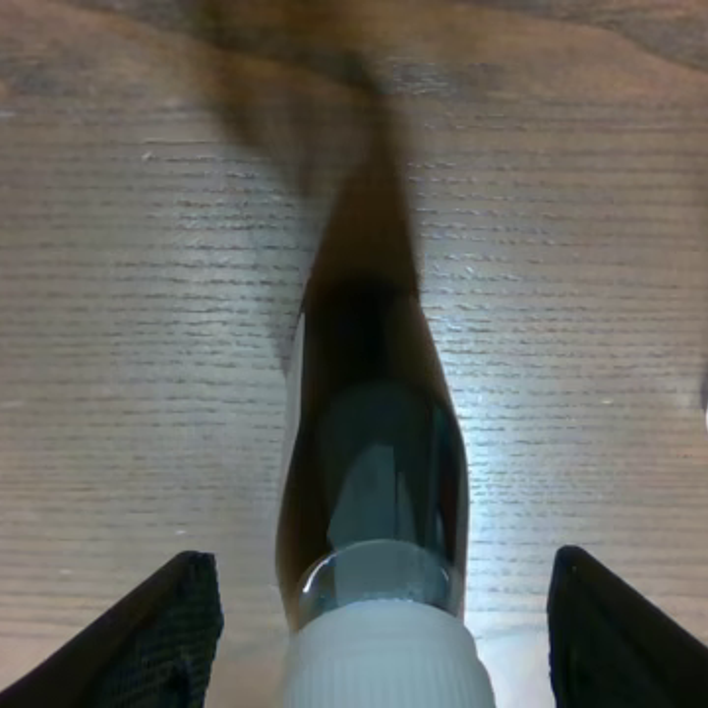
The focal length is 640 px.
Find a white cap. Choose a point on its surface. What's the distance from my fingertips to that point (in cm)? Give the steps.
Where the fingertips would meet: at (360, 581), depth: about 9.5 cm
White cap: at (382, 651), depth: about 7.9 cm
Ahead = object depth - fingertip depth = 7.9 - 9.5 = -1.6 cm
Right of the fingertips: about 0.3 cm
Down from the fingertips: about 0.3 cm
Total distance = sqrt(ahead^2 + right^2 + down^2) = sqrt((-1.6)^2 + 0.3^2 + 0.3^2) = 1.7 cm
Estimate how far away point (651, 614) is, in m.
0.071
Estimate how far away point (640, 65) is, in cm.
14.0
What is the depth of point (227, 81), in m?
0.137
